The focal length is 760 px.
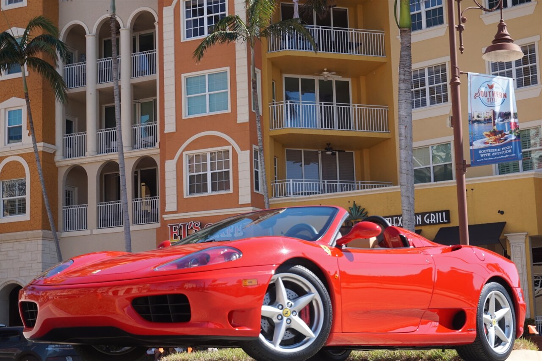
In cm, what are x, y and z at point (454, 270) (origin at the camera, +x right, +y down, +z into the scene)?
(167, 83, 698)

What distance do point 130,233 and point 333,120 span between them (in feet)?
31.2

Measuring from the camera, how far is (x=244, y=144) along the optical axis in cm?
2903

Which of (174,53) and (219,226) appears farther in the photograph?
(174,53)

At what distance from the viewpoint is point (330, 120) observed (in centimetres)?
3112

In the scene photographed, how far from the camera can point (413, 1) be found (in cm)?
3083

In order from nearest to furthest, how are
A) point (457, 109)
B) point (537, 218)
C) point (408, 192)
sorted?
1. point (457, 109)
2. point (408, 192)
3. point (537, 218)

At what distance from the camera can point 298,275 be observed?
559 centimetres

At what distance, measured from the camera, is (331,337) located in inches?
229

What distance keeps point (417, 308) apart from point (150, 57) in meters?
28.6

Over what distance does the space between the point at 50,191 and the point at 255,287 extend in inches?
1145

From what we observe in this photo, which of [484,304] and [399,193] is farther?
[399,193]

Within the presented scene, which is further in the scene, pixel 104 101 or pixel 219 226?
pixel 104 101

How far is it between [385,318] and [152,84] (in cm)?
2843

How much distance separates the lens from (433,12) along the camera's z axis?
30.4 metres

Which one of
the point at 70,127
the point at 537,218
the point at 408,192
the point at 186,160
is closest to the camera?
the point at 408,192

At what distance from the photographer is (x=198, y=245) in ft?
20.0

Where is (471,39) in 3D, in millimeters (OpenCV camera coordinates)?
(7617, -5360, 29109)

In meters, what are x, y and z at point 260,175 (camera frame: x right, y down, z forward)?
(-0.41, -0.19, 29.27)

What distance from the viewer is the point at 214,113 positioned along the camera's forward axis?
2967 cm

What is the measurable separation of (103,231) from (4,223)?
4373mm

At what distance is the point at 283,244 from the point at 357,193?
2257cm

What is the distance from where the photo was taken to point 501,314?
7480mm
